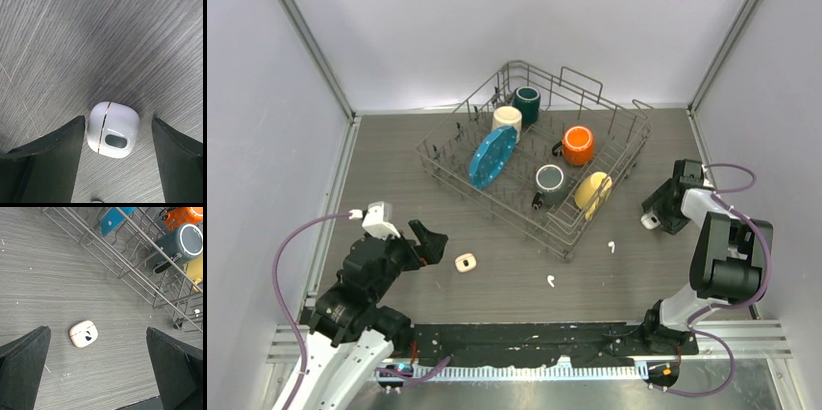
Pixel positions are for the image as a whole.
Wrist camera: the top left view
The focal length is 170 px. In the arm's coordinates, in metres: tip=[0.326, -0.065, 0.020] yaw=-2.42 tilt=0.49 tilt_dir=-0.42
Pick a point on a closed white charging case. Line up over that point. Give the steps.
Closed white charging case: pixel (114, 135)
Spot straight below the gripper: (117, 121)
Error right in the image ≈ 0.001 m
Error up in the image ≈ -0.003 m
Image right, in the arm's axes = (cos(yaw), sin(yaw)) = (cos(-2.42), sin(-2.42)) = (-0.751, -0.661)
Image up, in the arm's axes = (-sin(yaw), cos(yaw)) = (0.661, -0.751)
Move = error right × image right + error up × image up = 0.001 × (-0.751, -0.661) + (-0.003) × (0.661, -0.751) = (-0.003, 0.002) m
Goal = tip + move = (0.326, -0.065) + (-0.003, 0.002) = (0.323, -0.063) m
Distance to move = √((-0.003)² + 0.002²) = 0.004 m
Lined up before the move (within 0.02 m)? 0.004 < 0.02, so yes
